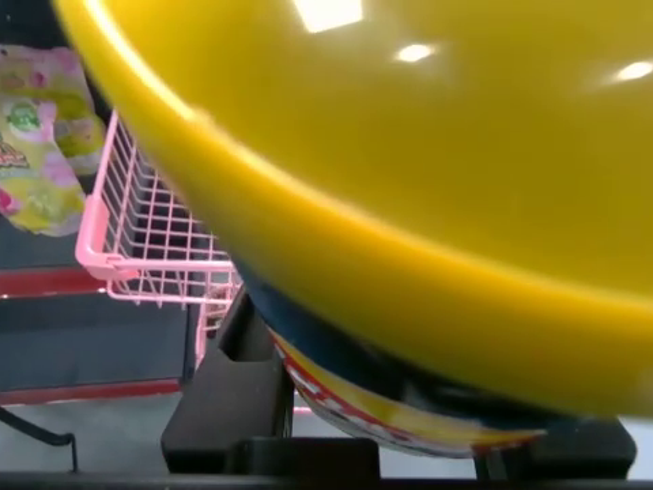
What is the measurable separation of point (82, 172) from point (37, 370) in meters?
0.49

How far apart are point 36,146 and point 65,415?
2.335 feet

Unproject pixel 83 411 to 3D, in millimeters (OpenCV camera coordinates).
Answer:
(-539, 370, 993)

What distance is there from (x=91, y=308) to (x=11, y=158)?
1.715ft

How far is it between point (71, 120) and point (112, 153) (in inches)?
8.80

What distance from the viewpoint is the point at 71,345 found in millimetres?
951

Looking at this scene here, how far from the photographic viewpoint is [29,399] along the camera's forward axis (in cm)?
92.8

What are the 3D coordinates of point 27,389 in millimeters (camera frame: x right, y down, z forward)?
(-605, 294, 909)

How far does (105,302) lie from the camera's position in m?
0.99

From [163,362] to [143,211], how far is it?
516 millimetres

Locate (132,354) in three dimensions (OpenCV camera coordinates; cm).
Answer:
(-41.2, 23.3, 95.0)

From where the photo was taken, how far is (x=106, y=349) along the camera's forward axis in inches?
37.48

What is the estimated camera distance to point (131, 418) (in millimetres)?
1005

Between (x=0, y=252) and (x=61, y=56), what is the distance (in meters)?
0.28

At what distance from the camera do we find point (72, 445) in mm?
978

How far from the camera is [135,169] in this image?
52.6cm

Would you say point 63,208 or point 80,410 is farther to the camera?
point 80,410

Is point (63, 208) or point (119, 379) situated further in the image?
point (119, 379)

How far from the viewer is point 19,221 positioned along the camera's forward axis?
2.046 feet

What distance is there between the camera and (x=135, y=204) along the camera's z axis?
51.9 centimetres
